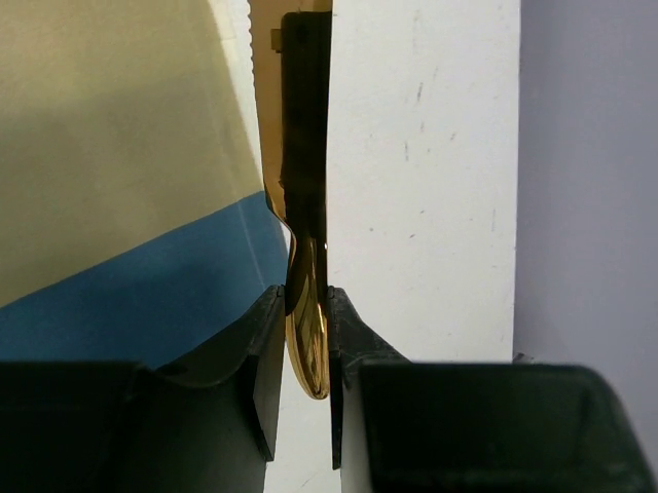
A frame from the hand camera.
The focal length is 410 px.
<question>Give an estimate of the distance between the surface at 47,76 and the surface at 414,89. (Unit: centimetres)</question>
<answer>23.0 cm.</answer>
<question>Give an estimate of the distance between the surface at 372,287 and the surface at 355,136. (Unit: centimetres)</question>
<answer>11.4 cm.</answer>
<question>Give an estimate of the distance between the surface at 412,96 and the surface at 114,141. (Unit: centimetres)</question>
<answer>20.9 cm.</answer>
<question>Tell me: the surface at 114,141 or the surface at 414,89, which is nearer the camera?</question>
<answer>The surface at 114,141.</answer>
